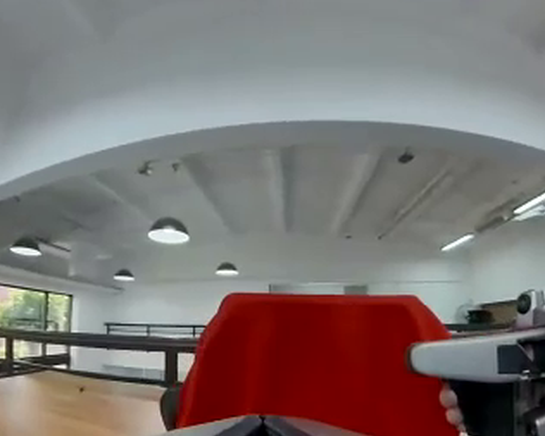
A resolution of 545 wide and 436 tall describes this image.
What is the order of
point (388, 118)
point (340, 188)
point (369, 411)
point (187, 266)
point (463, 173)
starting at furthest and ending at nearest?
point (187, 266), point (340, 188), point (463, 173), point (388, 118), point (369, 411)

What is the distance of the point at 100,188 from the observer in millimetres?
4326

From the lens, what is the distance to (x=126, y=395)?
0.881 m

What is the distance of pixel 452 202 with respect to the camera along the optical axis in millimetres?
5165

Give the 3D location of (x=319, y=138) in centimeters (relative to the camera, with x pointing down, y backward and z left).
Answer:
(-49.7, -164.6, -29.0)

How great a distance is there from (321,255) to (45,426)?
22.604 feet

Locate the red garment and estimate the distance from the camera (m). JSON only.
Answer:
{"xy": [309, 367], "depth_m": 0.255}

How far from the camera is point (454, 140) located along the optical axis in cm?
154.5

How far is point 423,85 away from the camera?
163.0 cm

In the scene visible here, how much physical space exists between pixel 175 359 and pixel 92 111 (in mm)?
1908

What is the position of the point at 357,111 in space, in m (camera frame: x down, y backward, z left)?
(-0.642, -1.528, -0.494)

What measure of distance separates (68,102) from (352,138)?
227.8 cm

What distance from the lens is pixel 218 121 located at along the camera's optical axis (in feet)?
5.095

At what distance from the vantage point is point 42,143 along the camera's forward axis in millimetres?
1727

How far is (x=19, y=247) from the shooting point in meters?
3.338

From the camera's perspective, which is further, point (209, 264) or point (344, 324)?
point (209, 264)

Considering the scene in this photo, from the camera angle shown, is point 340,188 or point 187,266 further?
point 187,266

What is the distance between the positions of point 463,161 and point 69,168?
17.059 ft
